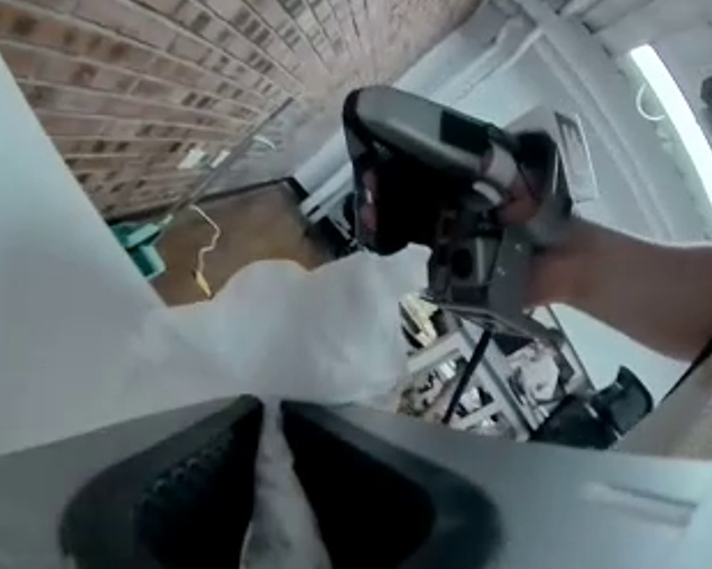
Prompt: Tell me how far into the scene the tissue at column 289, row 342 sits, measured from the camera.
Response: about 13.6 cm

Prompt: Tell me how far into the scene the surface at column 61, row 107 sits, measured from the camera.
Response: about 42.2 cm

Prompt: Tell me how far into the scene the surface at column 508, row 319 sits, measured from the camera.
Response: about 24.0 cm

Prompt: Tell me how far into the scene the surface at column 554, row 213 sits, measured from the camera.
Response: about 22.5 cm

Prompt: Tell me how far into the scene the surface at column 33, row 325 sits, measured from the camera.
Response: about 10.1 cm

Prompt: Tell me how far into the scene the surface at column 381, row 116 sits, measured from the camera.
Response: about 17.7 cm

